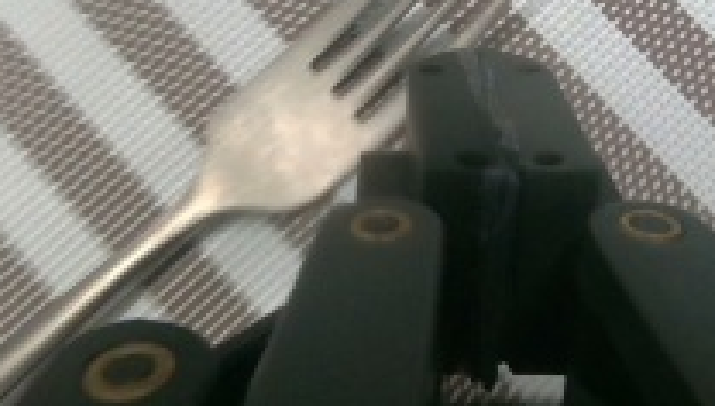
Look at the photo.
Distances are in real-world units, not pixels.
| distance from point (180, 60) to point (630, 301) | 0.092 metres |
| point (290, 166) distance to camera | 0.128 metres |
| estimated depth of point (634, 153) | 0.128 metres |
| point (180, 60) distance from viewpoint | 0.132 metres |
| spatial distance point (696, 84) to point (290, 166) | 0.074 metres |
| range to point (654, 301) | 0.068 metres |
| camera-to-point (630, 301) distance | 0.069 metres |
